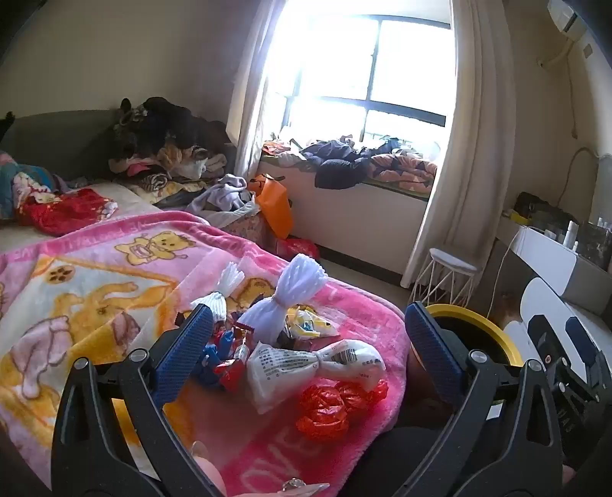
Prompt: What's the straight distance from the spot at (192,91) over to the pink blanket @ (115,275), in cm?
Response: 248.5

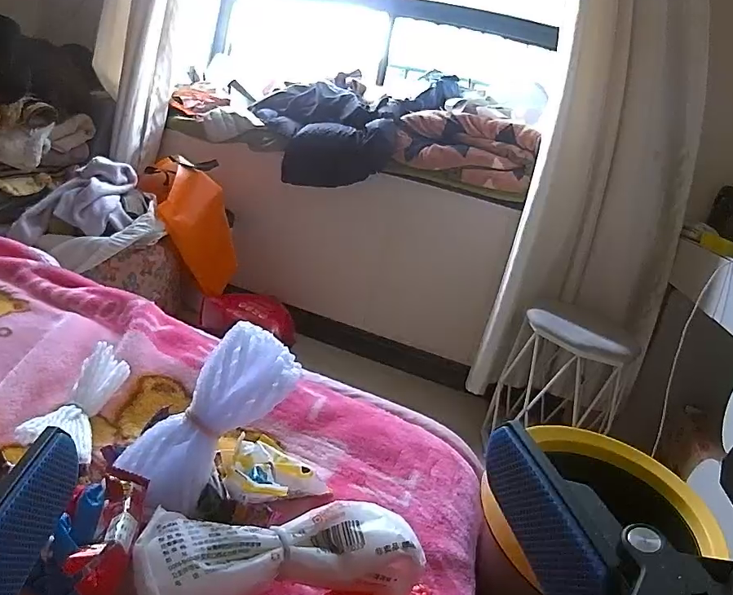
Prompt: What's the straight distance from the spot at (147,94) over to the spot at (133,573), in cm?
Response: 186.6

